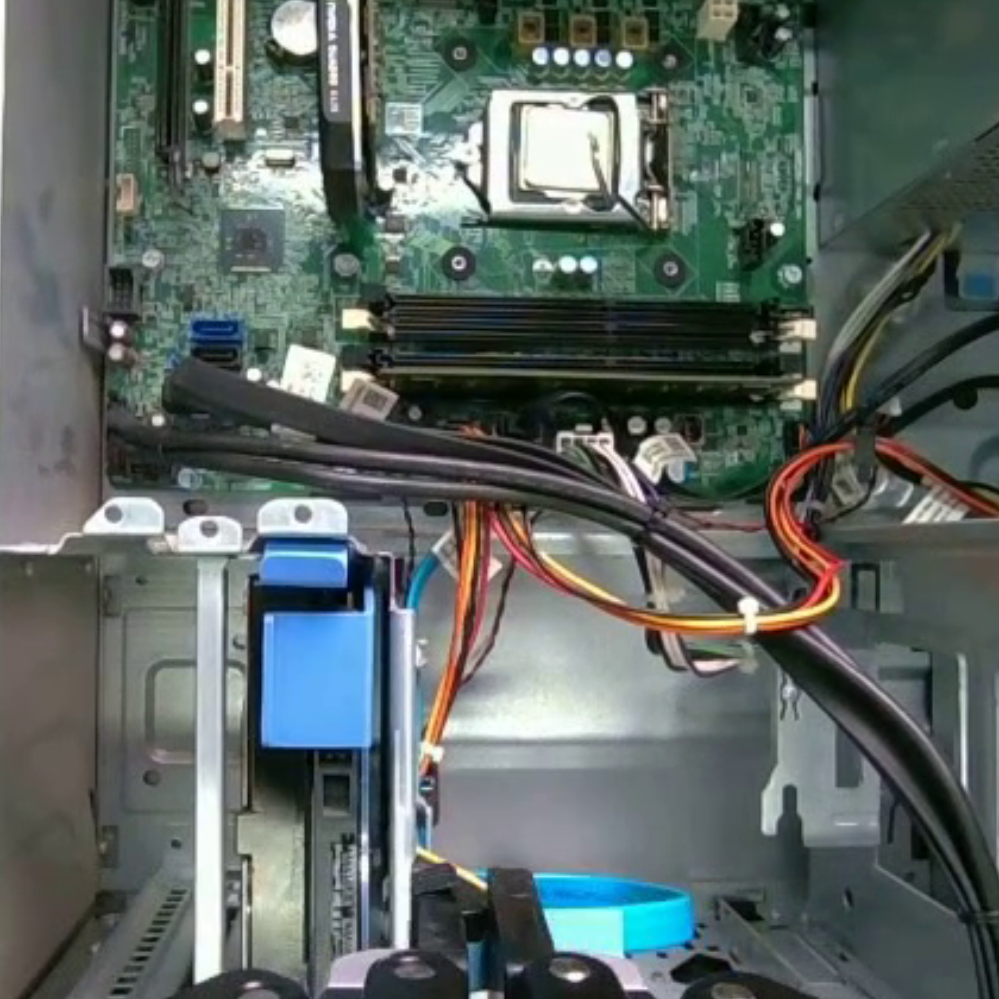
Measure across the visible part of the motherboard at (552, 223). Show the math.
Actual span ~ 24.4 cm
Opposite edges: (110, 223), (805, 223)
Span in the image = 805 - 110 = 695 px
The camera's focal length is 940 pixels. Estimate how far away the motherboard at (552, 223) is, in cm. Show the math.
Depth = focal length * actual span / span in the image = 940 * 24.4 / 695 = 33.0 cm
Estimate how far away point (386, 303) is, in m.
0.31
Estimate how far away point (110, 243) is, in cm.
32.0
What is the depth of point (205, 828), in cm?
18.3
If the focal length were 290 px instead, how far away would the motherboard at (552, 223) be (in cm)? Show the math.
Depth = focal length * actual span / span in the image = 290 * 24.4 / 695 = 10.2 cm
